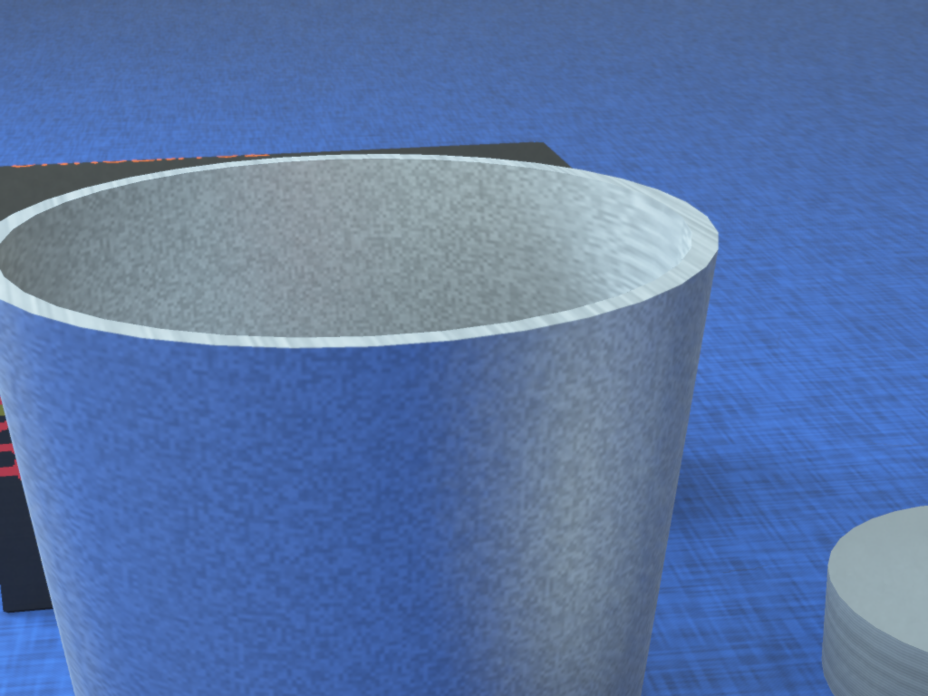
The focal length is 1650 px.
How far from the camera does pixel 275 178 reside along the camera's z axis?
9.03 inches

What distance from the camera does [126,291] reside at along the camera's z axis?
0.716 feet

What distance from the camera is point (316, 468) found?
158mm

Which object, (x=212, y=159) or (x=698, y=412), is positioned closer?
(x=212, y=159)

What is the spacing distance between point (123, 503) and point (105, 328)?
0.019 metres

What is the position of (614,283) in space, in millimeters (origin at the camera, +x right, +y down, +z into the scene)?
(20, -8, 215)

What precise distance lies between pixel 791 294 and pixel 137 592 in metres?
0.376

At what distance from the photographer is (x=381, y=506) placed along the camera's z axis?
16.0 cm

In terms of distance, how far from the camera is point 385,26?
1.118 meters

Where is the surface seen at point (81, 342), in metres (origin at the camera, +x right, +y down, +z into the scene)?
(-0.037, -0.001, 0.160)

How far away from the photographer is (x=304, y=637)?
16.7cm

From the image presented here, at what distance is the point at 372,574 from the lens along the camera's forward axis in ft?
0.537

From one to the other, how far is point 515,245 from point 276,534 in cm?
7.7

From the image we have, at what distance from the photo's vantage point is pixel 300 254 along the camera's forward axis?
0.232 m

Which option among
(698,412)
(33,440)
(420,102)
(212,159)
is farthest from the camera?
(420,102)

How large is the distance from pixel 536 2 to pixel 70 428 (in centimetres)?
110.8

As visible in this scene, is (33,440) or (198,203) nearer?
(33,440)

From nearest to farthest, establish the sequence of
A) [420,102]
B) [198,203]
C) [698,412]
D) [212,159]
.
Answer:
[198,203], [212,159], [698,412], [420,102]

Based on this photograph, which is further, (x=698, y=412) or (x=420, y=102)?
(x=420, y=102)

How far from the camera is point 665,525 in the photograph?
0.627 ft

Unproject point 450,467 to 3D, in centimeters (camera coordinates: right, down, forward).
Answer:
(-0.1, 1.2, 16.0)

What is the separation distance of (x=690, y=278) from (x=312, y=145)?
1.919ft
